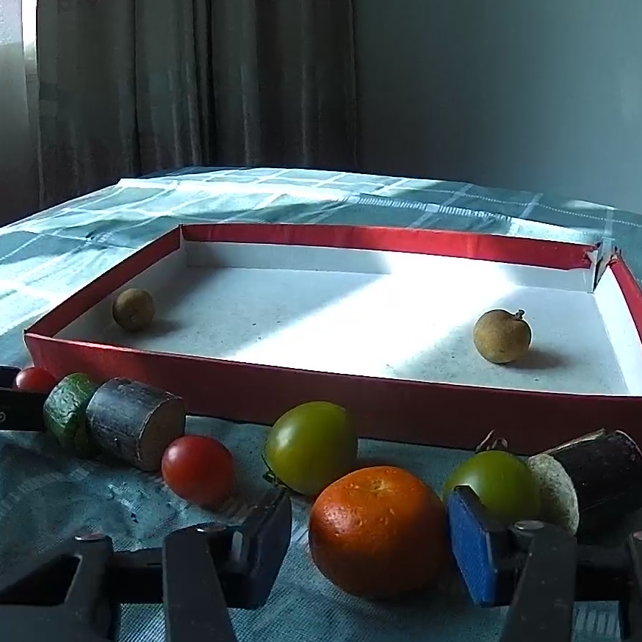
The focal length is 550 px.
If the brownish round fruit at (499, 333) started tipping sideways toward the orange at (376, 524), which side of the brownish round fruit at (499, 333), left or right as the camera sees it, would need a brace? left
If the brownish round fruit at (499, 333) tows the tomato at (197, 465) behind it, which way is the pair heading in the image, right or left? right
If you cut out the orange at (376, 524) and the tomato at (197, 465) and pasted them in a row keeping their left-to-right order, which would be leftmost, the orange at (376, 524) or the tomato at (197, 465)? the tomato
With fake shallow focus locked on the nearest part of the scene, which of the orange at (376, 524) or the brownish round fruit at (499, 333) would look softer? the brownish round fruit
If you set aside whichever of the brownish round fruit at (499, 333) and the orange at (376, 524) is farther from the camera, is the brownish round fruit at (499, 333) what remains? no
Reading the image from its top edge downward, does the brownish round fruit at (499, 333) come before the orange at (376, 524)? yes
